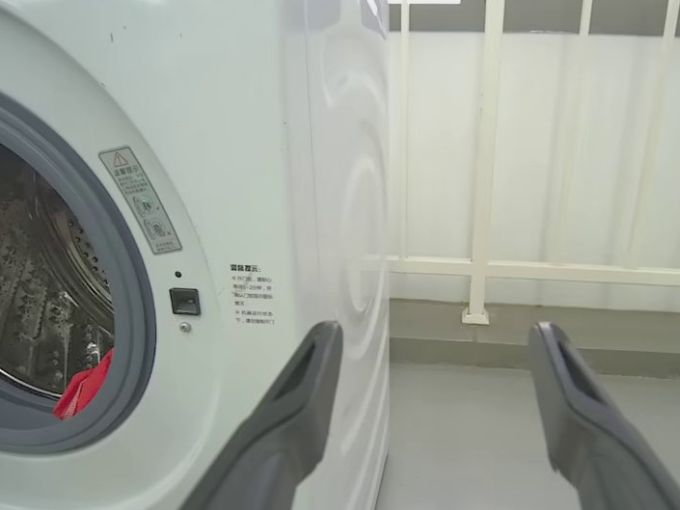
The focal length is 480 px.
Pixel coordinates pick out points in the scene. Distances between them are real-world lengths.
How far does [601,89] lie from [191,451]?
1.29 meters

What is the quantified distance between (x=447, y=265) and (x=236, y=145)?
3.504ft

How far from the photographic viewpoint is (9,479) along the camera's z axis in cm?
50.5

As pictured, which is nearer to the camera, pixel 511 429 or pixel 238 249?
pixel 238 249

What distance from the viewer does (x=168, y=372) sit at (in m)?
0.42

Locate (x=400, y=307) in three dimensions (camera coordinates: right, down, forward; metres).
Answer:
(0.184, 0.161, 1.447)

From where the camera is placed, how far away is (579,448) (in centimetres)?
7.3

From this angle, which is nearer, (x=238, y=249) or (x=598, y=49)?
(x=238, y=249)

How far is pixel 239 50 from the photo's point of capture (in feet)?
1.05

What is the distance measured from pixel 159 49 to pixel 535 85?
116.7 cm

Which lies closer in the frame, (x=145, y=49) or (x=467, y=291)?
(x=145, y=49)

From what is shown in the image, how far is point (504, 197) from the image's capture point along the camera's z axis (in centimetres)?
133.7

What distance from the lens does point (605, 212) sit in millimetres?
1255

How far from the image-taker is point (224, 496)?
0.221 feet

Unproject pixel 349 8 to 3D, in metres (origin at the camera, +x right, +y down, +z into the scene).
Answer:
(0.010, -0.227, 0.458)

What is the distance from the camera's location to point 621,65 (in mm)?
1170

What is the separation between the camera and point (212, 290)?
1.280ft

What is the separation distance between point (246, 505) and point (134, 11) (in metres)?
0.34

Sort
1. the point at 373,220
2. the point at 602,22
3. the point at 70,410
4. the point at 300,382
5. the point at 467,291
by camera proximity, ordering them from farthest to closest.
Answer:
1. the point at 467,291
2. the point at 602,22
3. the point at 373,220
4. the point at 70,410
5. the point at 300,382

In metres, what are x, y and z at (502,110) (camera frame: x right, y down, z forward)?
(0.447, -0.405, 1.296)

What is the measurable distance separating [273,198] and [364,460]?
0.44 meters

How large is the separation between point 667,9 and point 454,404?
111.1 cm

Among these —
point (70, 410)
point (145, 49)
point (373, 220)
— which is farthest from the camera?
point (373, 220)
